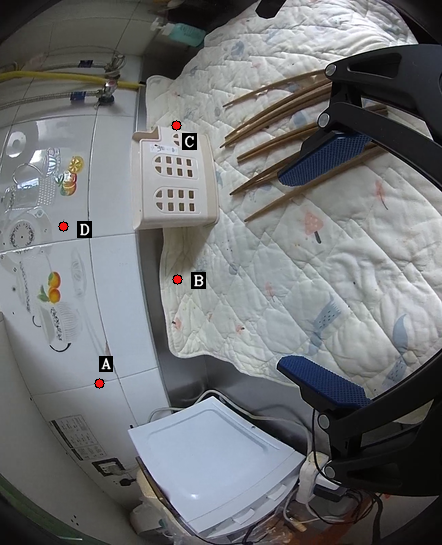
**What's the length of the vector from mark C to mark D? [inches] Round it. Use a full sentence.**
Measured in 3D, the distance from mark C to mark D is 14 in.

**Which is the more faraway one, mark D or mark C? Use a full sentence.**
In this photo, of mark D and mark C, the more distant one is mark C.

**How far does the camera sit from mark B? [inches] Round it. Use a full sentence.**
In camera coordinates, mark B has a depth of 18 in.

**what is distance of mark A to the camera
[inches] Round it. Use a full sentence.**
The estimated depth of mark A from the camera is 15 in.

